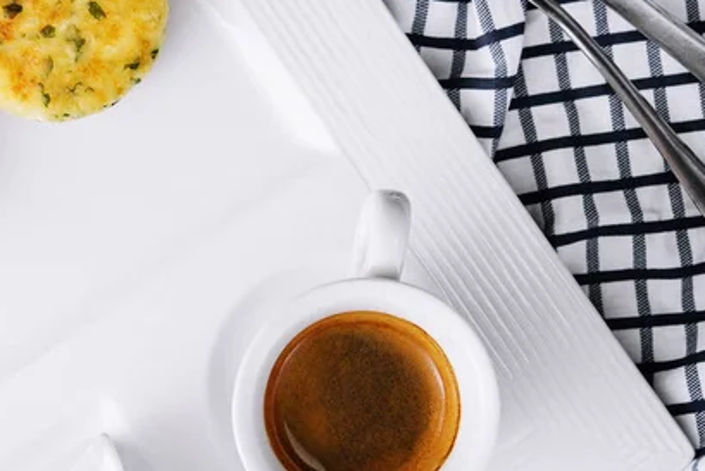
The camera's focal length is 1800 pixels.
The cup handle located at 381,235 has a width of 1.2 centimeters.
